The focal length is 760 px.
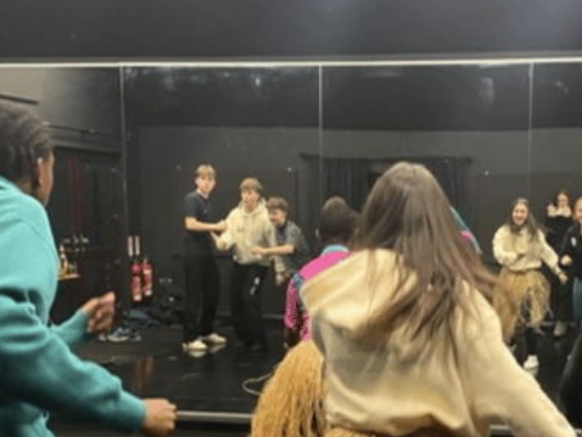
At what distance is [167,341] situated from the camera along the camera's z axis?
5.72m

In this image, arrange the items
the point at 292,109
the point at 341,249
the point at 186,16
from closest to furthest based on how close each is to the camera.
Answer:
the point at 341,249, the point at 186,16, the point at 292,109

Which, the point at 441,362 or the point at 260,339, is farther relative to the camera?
the point at 260,339

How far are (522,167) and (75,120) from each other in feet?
9.72

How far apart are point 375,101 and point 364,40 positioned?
543mm

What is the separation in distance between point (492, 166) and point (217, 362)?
2.41 metres

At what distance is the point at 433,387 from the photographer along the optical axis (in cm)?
141

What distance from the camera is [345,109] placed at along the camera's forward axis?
473cm

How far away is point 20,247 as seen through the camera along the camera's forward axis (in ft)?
4.32

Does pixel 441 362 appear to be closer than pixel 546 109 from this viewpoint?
Yes

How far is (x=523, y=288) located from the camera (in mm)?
4665

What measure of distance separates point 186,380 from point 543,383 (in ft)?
7.75

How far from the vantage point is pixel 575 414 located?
1.66 meters

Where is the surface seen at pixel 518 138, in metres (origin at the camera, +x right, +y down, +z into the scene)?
(1.37, -0.48, 4.62)

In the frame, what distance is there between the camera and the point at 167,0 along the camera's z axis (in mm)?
4182

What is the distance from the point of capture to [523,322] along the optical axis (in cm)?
468

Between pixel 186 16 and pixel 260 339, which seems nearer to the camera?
pixel 186 16

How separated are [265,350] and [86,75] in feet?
7.79

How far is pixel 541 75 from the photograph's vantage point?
171 inches

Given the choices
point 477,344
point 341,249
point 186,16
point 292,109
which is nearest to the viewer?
point 477,344

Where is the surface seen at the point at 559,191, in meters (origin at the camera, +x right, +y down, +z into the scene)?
(1.63, -0.16, 4.64)

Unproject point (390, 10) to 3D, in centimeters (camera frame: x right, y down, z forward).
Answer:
(53, -110, 405)

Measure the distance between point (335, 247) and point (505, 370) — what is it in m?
1.44
